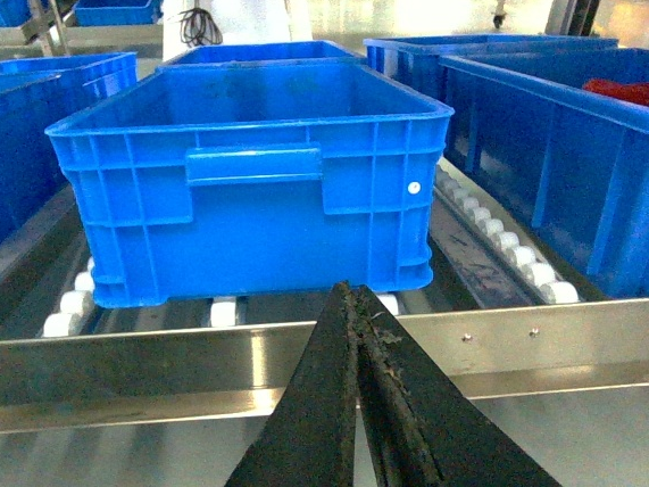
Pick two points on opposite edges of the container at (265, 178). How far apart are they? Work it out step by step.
True size ≈ 29.0 cm
Endpoints: (74, 191), (434, 168)
Size in the image = √((434 - 74)² + (191 - 168)²) = 361 px
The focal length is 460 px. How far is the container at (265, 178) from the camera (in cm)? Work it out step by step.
Depth = focal length · true size / size in the image = 460 · 29.0 / 361 = 37.0 cm
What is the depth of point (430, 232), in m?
0.48
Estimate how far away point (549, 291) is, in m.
0.43
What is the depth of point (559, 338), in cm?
37.4
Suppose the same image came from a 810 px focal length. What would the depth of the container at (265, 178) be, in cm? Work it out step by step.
Depth = focal length · true size / size in the image = 810 · 29.0 / 361 = 65.1 cm
